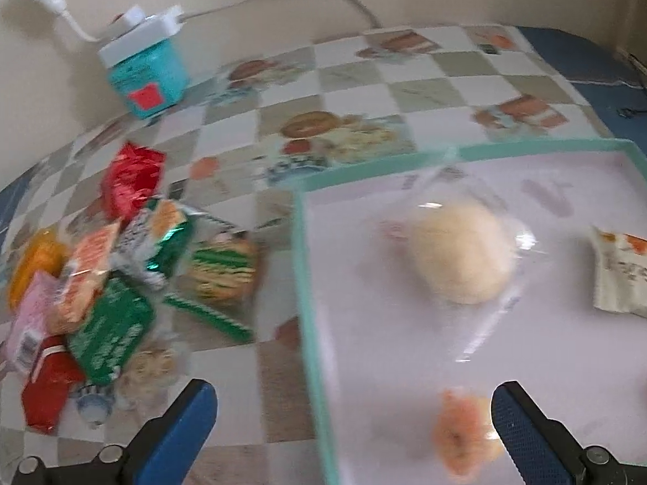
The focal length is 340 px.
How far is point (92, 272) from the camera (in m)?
0.21
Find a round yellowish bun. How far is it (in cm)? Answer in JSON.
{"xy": [463, 251], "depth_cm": 16.4}
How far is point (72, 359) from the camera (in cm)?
20.3
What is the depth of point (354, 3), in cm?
33.5
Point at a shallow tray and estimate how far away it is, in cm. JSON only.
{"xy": [592, 369], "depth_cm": 16.1}
